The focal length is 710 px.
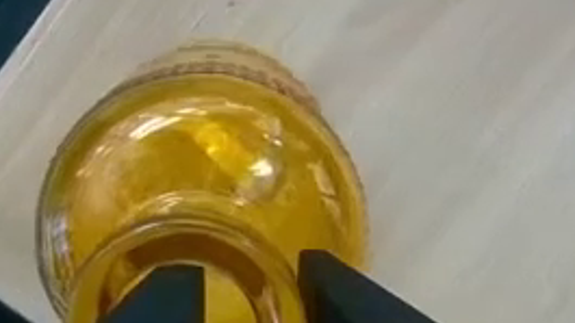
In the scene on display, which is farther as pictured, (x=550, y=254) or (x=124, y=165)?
(x=550, y=254)

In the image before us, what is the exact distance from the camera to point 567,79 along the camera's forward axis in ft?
0.789

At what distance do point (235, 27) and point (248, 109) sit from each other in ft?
0.372

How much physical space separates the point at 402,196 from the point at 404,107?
29 millimetres

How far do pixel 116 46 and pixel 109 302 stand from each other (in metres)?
0.140

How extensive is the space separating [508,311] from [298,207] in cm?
14.2

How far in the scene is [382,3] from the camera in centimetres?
23.3

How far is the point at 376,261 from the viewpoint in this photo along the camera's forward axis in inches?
9.10

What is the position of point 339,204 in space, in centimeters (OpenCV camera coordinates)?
(0.9, 0.8, 12.6)

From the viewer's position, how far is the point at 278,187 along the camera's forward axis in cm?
11.7

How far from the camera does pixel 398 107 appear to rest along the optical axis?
233 millimetres

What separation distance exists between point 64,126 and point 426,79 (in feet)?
0.387

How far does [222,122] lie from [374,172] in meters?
0.121

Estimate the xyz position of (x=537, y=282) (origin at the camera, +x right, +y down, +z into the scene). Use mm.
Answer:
(79, 39, 237)

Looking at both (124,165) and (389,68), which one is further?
(389,68)

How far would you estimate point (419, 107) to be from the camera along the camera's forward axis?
234 millimetres

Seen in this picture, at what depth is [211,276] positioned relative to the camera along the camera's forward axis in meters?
0.097

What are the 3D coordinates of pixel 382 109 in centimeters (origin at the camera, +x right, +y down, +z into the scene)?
(3.0, -1.7, 23.2)

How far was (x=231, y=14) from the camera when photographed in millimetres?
227

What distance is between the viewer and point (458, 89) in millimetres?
236
